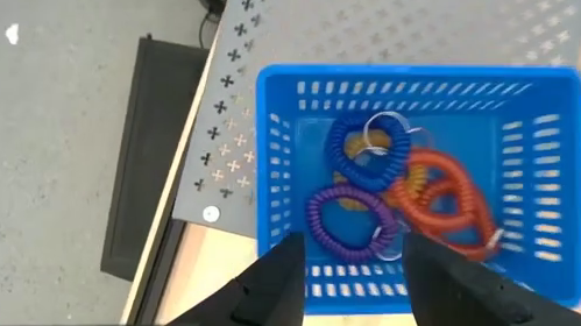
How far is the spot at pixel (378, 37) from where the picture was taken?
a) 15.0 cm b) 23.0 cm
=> b
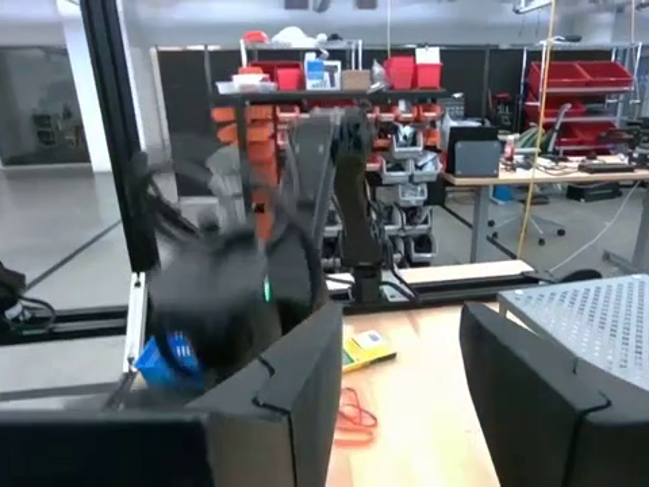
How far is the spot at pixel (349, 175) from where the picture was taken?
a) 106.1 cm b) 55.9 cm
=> b
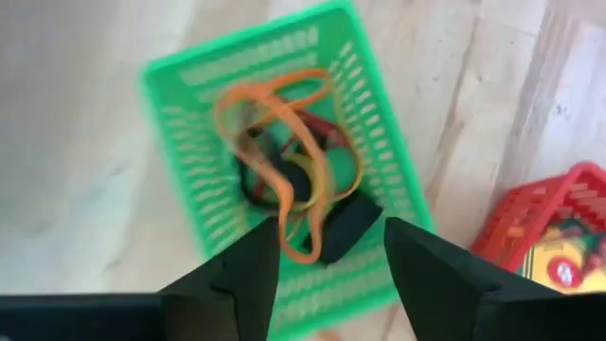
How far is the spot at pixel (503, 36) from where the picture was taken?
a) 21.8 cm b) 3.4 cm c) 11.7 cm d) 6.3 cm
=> a
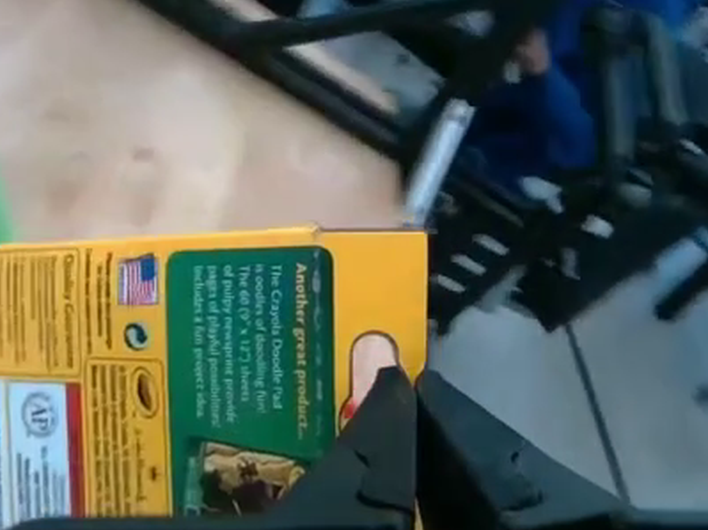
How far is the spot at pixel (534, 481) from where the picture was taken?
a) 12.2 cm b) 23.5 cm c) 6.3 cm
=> c
